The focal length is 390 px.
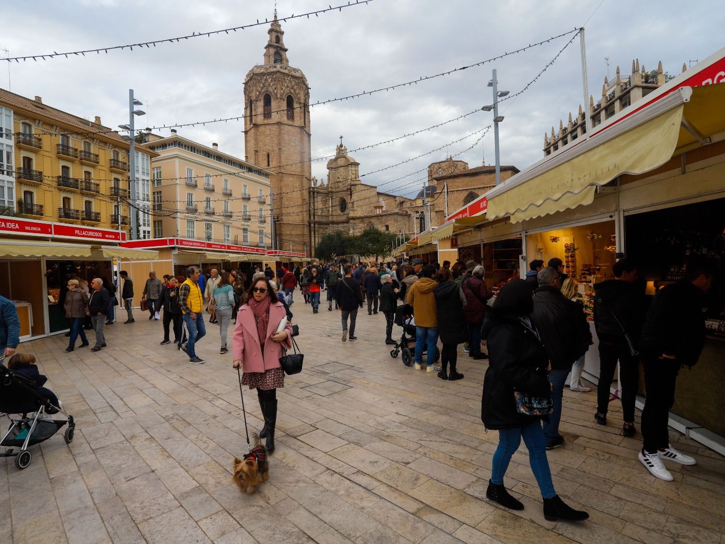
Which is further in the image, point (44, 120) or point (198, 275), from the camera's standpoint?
point (44, 120)

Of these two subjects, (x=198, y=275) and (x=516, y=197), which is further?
(x=198, y=275)

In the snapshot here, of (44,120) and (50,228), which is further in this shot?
(44,120)

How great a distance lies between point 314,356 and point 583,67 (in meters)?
7.74

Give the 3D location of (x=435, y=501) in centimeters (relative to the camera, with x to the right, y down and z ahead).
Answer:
(49, 155, 263)

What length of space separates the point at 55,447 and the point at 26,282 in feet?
29.4

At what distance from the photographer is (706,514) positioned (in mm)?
2404

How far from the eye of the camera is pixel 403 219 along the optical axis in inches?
2392

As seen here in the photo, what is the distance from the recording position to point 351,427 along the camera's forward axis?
391 cm

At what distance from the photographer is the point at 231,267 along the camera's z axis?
27067 mm

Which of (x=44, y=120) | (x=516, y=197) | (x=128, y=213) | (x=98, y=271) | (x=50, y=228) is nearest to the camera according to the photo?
(x=516, y=197)

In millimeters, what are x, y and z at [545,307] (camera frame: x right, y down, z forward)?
(1465, 287, 3108)

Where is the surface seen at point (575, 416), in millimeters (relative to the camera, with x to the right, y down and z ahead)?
(2204, 1494, 4015)

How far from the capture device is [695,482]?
9.03 feet

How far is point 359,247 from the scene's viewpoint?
171 ft

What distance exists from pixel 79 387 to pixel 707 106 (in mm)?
7555

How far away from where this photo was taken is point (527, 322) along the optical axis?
2426 mm

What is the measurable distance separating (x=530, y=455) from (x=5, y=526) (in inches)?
134

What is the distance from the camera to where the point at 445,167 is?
58.6 meters

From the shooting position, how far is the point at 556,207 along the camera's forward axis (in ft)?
13.9

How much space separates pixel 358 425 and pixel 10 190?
1187 inches

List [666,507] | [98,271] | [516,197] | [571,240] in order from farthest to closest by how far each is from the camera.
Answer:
[98,271] > [571,240] > [516,197] > [666,507]

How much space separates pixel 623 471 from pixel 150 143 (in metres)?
41.6
